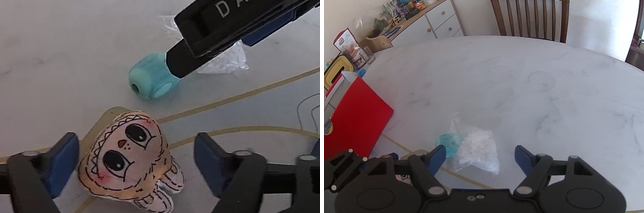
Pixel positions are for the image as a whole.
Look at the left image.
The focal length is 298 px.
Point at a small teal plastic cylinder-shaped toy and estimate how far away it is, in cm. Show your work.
Pixel: (149, 79)
Opposite edges: (142, 59), (162, 96)
Span in pixels = sqrt((162 - 142)^2 + (96 - 59)^2) = 42 px
Actual span: about 3.0 cm
Distance = focal length * actual span / span in pixels = 298 * 3.0 / 42 = 21.3 cm
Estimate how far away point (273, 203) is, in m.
0.14
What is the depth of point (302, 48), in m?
0.23
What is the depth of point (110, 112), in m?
0.18
